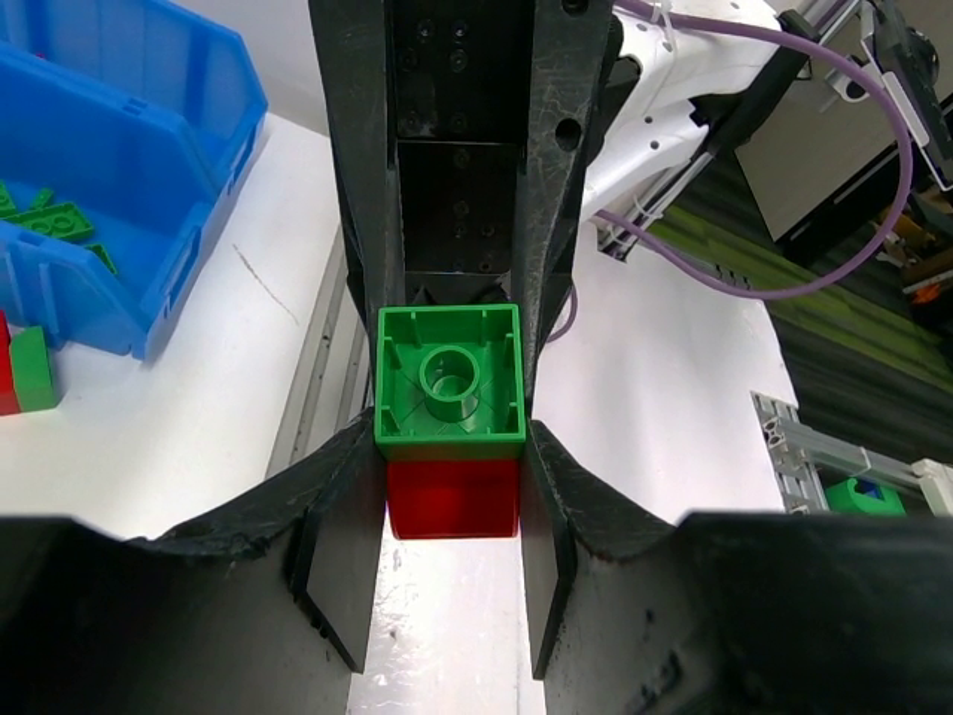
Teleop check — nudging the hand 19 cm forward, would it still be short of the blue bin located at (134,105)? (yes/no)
Yes.

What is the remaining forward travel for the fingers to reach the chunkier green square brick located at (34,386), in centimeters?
About 13.9 cm.

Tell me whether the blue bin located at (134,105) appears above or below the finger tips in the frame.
The blue bin located at (134,105) appears above the finger tips in the frame.

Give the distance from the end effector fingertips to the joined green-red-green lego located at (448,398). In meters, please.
Distance is 0.020 m.

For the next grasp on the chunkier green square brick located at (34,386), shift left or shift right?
Should be left.

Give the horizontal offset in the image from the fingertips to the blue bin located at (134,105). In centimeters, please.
25.0 cm left, approximately.

